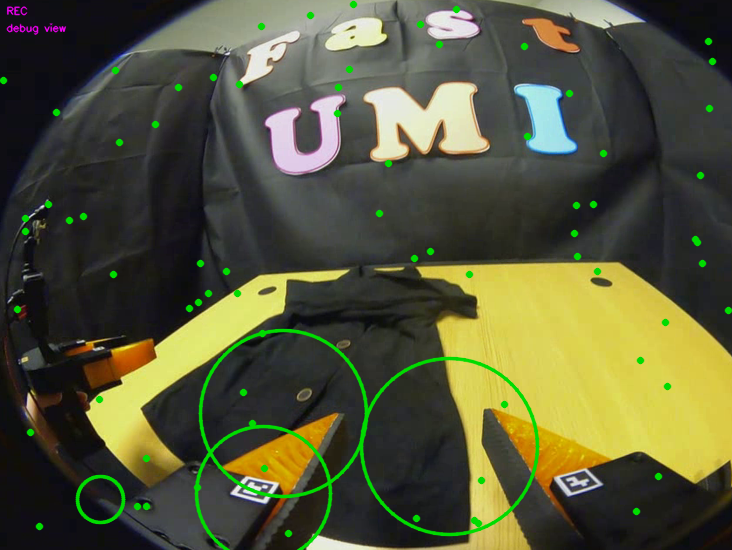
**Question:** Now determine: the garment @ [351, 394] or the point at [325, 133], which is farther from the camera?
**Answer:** The point at [325, 133].

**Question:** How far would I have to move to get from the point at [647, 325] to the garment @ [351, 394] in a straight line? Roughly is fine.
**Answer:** Roughly 47 cm.

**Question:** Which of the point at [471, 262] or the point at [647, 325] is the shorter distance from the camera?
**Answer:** It's the point at [647, 325].

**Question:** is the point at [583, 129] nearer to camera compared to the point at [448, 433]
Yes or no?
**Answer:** no

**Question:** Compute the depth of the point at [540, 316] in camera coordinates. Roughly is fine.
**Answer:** 40 cm or so.

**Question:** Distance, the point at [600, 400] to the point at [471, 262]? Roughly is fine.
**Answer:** They're about 67 cm apart.

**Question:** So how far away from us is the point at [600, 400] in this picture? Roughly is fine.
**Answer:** Approximately 20 cm.

